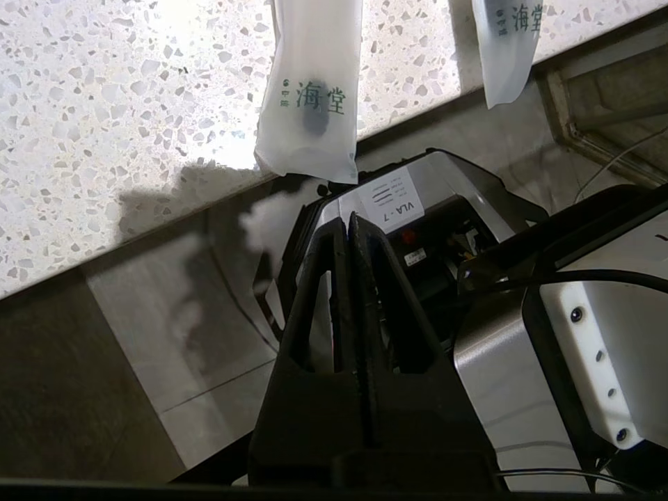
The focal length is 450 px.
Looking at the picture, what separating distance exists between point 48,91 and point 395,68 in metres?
0.127

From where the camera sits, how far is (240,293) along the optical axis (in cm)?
107.9

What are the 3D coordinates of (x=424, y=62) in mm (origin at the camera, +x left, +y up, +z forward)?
(-35, 74, 180)

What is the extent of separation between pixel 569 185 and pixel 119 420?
3.848 feet

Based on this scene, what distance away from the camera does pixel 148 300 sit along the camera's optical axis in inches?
40.27

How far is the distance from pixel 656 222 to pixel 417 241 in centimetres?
51.7

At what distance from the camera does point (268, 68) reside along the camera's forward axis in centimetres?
16.8

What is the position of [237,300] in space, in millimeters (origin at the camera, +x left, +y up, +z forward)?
(234, -121, 1081)

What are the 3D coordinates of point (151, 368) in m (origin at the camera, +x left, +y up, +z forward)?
(0.436, -0.280, 1.050)

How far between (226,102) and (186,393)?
3.455 feet

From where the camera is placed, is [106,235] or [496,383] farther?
[496,383]

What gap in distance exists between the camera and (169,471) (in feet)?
3.246

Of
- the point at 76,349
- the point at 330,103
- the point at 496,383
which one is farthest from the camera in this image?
the point at 76,349

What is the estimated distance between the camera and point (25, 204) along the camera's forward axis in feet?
0.509

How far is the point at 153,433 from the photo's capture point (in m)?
1.000

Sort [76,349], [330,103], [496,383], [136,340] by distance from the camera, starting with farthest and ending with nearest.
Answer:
1. [136,340]
2. [76,349]
3. [496,383]
4. [330,103]

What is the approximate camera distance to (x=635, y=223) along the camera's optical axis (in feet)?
1.042

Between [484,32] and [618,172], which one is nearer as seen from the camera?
[484,32]

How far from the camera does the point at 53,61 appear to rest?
0.498ft

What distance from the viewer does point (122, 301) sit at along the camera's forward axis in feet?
3.301

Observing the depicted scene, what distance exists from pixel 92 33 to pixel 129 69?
1.7cm

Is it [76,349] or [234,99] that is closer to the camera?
[234,99]

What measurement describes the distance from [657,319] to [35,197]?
0.299 metres
